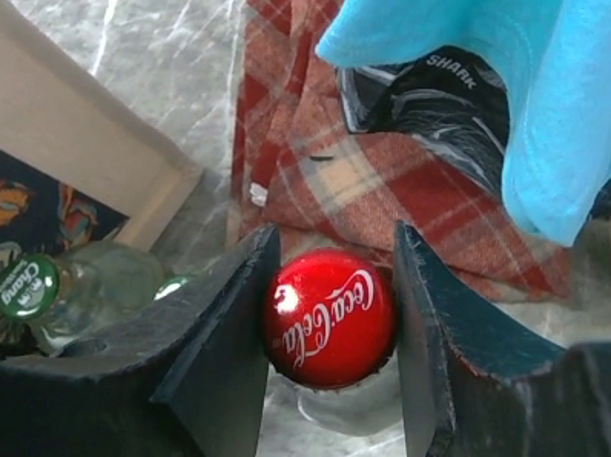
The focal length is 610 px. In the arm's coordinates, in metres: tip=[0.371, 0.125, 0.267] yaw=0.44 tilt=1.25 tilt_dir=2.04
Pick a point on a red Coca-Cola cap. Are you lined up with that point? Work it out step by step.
Red Coca-Cola cap: pixel (329, 316)
Spot straight below the gripper: (392, 335)
Offset right in the picture ≈ 0.003 m
Offset up in the picture ≈ -0.021 m (as if seen from straight overhead; perspective puts the point's pixel above the landing spot)
Picture right, in the arm's axes = (cos(yaw), sin(yaw)) = (cos(0.44), sin(0.44)) = (0.905, 0.426)
Picture up, in the arm's axes = (-sin(yaw), cos(yaw)) = (-0.426, 0.905)
Move = offset right × picture right + offset up × picture up = 0.003 × (0.905, 0.426) + (-0.021) × (-0.426, 0.905) = (0.012, -0.018) m
Target = tip + move = (0.371, 0.125) + (0.012, -0.018) = (0.383, 0.107) m
Distance to move = √(0.012² + (-0.018)²) = 0.022 m
Lined up (within 0.02 m)? 0.022 ≥ 0.02, so no
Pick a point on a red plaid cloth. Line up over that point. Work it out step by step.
Red plaid cloth: pixel (335, 186)
Spot straight below the gripper: (392, 335)
Offset right in the picture ≈ -0.032 m
Offset up in the picture ≈ 0.088 m
Picture right, in the arm's axes = (cos(yaw), sin(yaw)) = (cos(0.44), sin(0.44)) = (0.905, 0.426)
Picture up, in the arm's axes = (-sin(yaw), cos(yaw)) = (-0.426, 0.905)
Move = offset right × picture right + offset up × picture up = -0.032 × (0.905, 0.426) + 0.088 × (-0.426, 0.905) = (-0.066, 0.066) m
Target = tip + move = (0.371, 0.125) + (-0.066, 0.066) = (0.305, 0.191) m
Distance to move = √((-0.066)² + 0.066²) = 0.093 m
Lined up before the move (within 0.02 m)? 0.093 ≥ 0.02, so no
